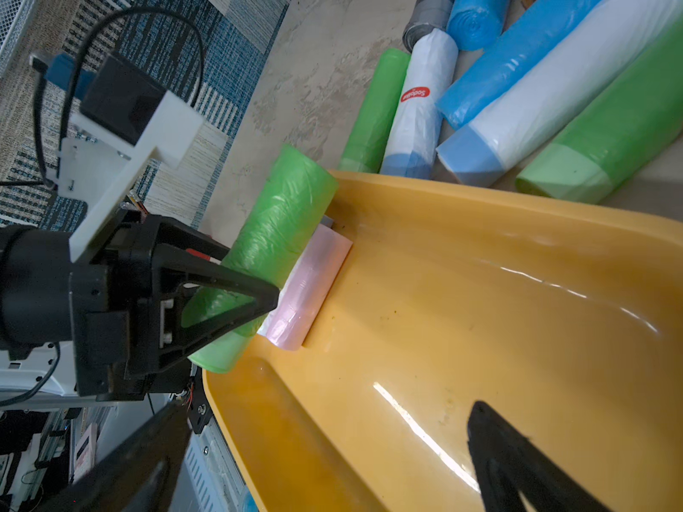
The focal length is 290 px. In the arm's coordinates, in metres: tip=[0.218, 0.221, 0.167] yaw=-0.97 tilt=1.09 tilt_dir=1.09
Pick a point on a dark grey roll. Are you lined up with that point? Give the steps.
Dark grey roll: at (430, 22)
Going straight down, the gripper lands at: (477, 408)
Offset right in the image ≈ 0.034 m, after correcting for the viewing angle (in raw pixels, the point is left of the landing spot)
Offset up in the image ≈ 0.322 m
Image right, in the arm's axes = (cos(yaw), sin(yaw)) = (cos(-0.97), sin(-0.97)) = (0.565, -0.825)
Image up, in the arm's axes = (-sin(yaw), cos(yaw)) = (0.825, 0.565)
Move = offset right × image right + offset up × image up = 0.034 × (0.565, -0.825) + 0.322 × (0.825, 0.565) = (0.285, 0.154) m
Target = tip + move = (0.218, 0.221) + (0.285, 0.154) = (0.503, 0.375) m
Length of the move = √(0.285² + 0.154²) = 0.324 m
Lined up (within 0.02 m)? 0.324 ≥ 0.02, so no
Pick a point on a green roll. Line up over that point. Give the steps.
Green roll: at (615, 126)
Going straight down, the gripper lands at: (477, 408)
Offset right in the image ≈ 0.113 m
Offset up in the image ≈ 0.135 m
Image right, in the arm's axes = (cos(yaw), sin(yaw)) = (cos(-0.97), sin(-0.97)) = (0.565, -0.825)
Image up, in the arm's axes = (-sin(yaw), cos(yaw)) = (0.825, 0.565)
Move = offset right × image right + offset up × image up = 0.113 × (0.565, -0.825) + 0.135 × (0.825, 0.565) = (0.175, -0.017) m
Target = tip + move = (0.218, 0.221) + (0.175, -0.017) = (0.393, 0.204) m
Length of the move = √(0.175² + (-0.017)²) = 0.176 m
Lined up before moving (within 0.02 m)? 0.176 ≥ 0.02, so no
